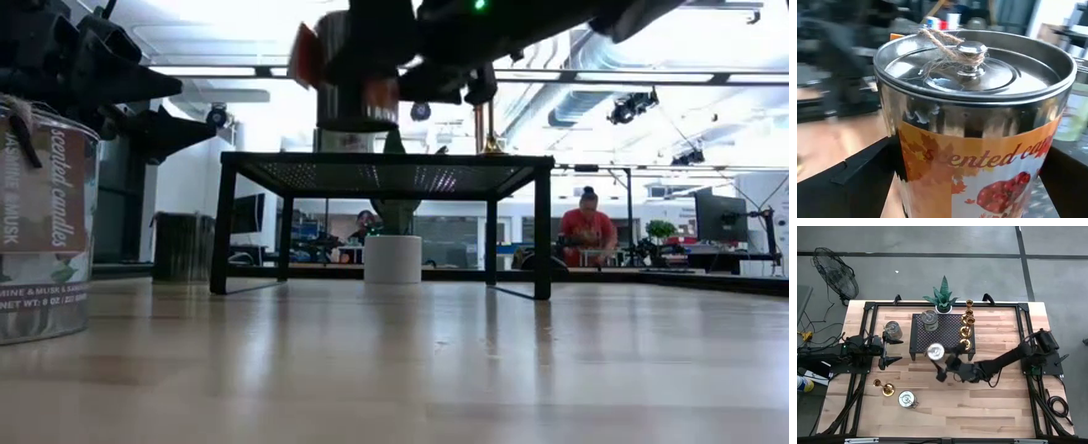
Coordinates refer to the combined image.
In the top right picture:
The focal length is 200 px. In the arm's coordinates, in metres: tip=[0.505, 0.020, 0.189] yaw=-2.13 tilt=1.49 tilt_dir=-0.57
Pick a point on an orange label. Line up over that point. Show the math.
Orange label: at (979, 147)
Going straight down, the gripper lands at: (968, 142)
Offset right in the image ≈ -0.003 m
Offset up in the image ≈ -0.039 m
Image right, in the arm's axes = (cos(yaw), sin(yaw)) = (cos(-2.13), sin(-2.13)) = (-0.531, -0.848)
Image up, in the arm's axes = (-sin(yaw), cos(yaw)) = (0.848, -0.531)
Move = offset right * image right + offset up * image up = -0.003 * (-0.531, -0.848) + (-0.039) * (0.848, -0.531) = (-0.031, 0.023) m
Goal = tip + move = (0.505, 0.020) + (-0.031, 0.023) = (0.474, 0.043) m
Distance to move = sqrt((-0.031)^2 + 0.023^2) = 0.039 m
Already lined up (within 0.02 m)? 0.039 >= 0.02, so no
